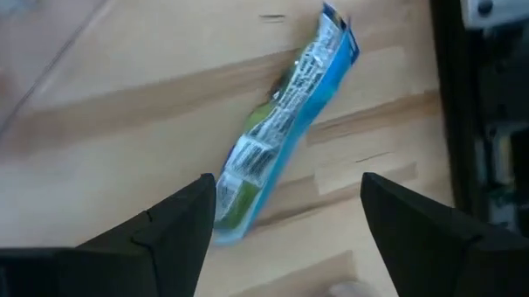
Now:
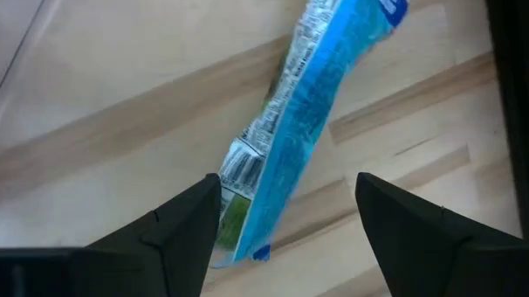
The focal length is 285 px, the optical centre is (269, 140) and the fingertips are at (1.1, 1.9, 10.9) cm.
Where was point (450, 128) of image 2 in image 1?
[402, 146]
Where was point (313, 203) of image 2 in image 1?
[286, 194]
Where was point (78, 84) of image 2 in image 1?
[111, 65]
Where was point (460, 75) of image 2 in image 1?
[413, 104]
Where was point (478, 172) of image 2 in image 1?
[425, 187]
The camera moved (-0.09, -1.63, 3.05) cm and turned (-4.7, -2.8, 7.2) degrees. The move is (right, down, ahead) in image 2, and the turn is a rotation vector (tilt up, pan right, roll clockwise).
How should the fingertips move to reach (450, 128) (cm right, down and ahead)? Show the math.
Match in image 1: (402, 146)
Lens distortion: small
Corrected for the turn = (402, 146) rotated by (4.7, 2.8, -7.2) degrees = (418, 104)
Parallax in x = 418 − 450 = -32 px
Pixels from centre = 418 − 269 = 149 px
Depth = (focal length × move right − pixels from centre × move ahead) ÷ parallax = (285 × (-0.09) − 149 × 3.05) ÷ (-32) = (-25.65 − 454.45) ÷ (-32) = -480.1 ÷ (-32) = 15.0 cm
Right of the camera ≈ 9.7 cm
Down from the camera ≈ -0.6 cm
Offset = (right, down, depth) − fingertips = (9.7, -0.6, 15.0) − (1.1, 1.9, 10.9) = (8.6, -2.5, 4.1) cm
Between the fingers? no
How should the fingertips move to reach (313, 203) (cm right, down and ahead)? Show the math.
Match in image 1: (286, 194)
Lens distortion: small
Corrected for the turn = (286, 194) rotated by (4.7, 2.8, -7.2) degrees = (305, 167)
Parallax in y = 167 − 203 = -36 px
Pixels from centre = 167 − 140 = 27 px
Depth = (focal length × move down − pixels from centre × move ahead) ÷ parallax = (285 × (-1.63) − 27 × 3.05) ÷ (-36) = (-464.55 − 82.35) ÷ (-36) = -546.9 ÷ (-36) = 15.2 cm
Right of the camera = (x − centre x) × depth ÷ focal length = (313 − 269) × 15.2 ÷ 285 = 2.3 cm
Down from the camera = (y − centre y) × depth ÷ focal length = (203 − 140) × 15.2 ÷ 285 = 3.4 cm
Offset = (right, down, depth) − fingertips = (2.3, 3.4, 15.2) − (1.1, 1.9, 10.9) = (1.2, 1.5, 4.3) cm
Between the fingers? no
